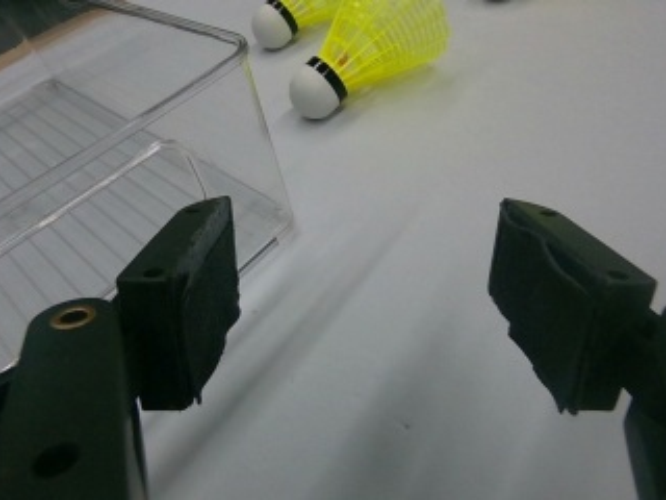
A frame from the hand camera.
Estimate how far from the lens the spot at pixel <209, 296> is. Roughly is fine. ~88mm
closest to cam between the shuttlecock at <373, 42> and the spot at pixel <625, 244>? the spot at pixel <625, 244>
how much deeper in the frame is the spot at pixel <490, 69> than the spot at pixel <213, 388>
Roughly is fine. ~95mm
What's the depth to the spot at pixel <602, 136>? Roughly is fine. ~199mm
